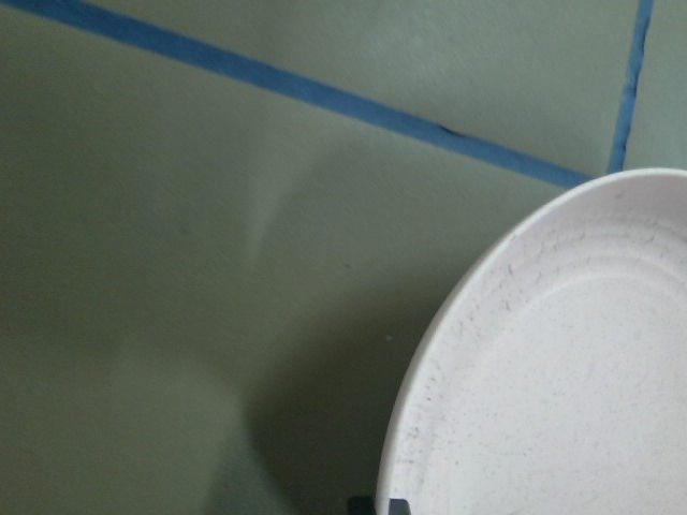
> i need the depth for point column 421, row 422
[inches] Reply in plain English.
About 6.7 in from the camera.
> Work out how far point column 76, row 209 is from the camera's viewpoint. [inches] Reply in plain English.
It's 6.9 in away.
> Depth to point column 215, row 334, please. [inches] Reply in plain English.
7.5 in or so.
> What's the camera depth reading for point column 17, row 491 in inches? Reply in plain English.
About 6.7 in from the camera.
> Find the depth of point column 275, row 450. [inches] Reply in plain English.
Depth: 7.8 in.
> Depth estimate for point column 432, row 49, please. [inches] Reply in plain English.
8.4 in or so.
